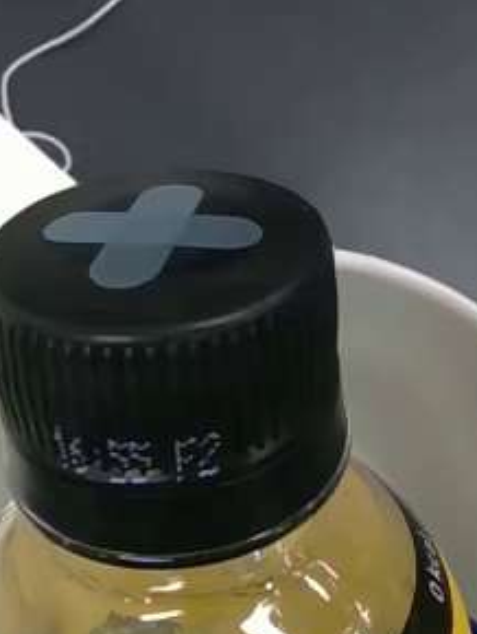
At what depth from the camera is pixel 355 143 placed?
51.18 inches

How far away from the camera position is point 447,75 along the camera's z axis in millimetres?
1319

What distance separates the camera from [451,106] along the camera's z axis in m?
1.31

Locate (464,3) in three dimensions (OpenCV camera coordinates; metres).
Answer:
(0.348, -0.482, 1.348)

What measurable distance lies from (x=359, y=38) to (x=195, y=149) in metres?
0.31

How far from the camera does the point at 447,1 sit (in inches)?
53.18

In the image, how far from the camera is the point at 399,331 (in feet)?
0.97

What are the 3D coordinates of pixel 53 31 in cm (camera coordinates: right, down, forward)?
(-29.3, -45.1, 137.3)

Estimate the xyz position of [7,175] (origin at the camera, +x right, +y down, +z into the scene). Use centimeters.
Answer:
(-14.0, -8.5, 52.4)

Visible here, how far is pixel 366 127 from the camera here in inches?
51.39

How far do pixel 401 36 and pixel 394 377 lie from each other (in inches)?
44.29

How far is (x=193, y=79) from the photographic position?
52.74 inches

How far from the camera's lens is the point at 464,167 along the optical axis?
1.28 meters

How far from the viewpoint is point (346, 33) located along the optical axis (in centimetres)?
134.5
